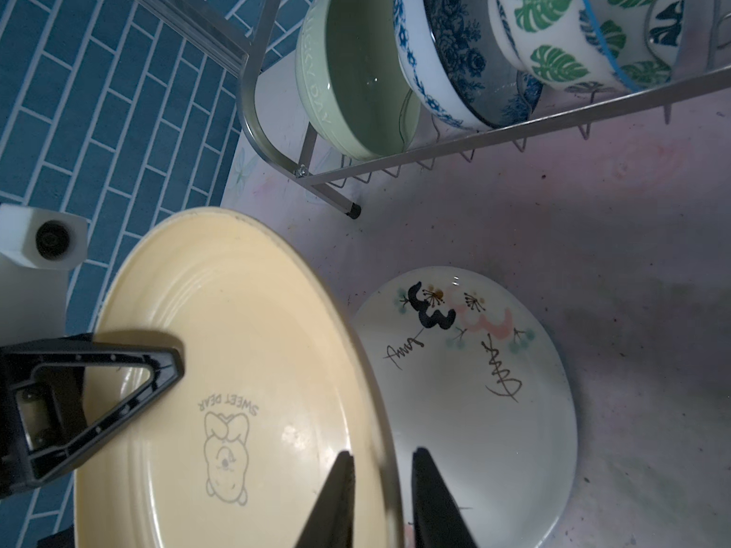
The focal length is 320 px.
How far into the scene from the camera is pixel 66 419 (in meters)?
0.157

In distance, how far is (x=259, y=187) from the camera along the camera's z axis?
0.568m

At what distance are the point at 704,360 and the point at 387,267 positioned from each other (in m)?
0.227

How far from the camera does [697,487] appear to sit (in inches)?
5.69

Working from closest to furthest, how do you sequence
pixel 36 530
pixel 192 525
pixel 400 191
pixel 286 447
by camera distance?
1. pixel 286 447
2. pixel 192 525
3. pixel 400 191
4. pixel 36 530

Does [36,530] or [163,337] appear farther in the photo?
[36,530]

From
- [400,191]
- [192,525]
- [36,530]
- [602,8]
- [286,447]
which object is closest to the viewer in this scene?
[286,447]

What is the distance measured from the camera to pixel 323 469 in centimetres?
11.9

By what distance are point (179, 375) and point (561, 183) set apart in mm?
266

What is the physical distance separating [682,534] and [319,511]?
194 mm

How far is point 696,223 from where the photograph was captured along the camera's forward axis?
0.559 ft

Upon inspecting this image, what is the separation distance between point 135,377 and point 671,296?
0.986ft

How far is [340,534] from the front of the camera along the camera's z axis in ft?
0.210

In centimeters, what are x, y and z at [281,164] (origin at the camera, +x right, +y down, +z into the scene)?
(-7.7, -9.4, 30.1)

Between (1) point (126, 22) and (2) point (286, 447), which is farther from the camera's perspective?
(1) point (126, 22)

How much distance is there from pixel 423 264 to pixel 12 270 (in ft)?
0.854

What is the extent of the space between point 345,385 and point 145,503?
0.146m

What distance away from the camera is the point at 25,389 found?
0.150m

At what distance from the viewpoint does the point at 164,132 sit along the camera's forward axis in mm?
652

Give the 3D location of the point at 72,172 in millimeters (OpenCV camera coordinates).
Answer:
(-490, -158, 562)

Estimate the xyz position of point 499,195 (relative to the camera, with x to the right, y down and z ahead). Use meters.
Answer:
(0.109, -0.059, 0.254)

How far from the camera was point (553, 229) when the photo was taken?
220 mm

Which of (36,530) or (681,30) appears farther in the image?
(36,530)
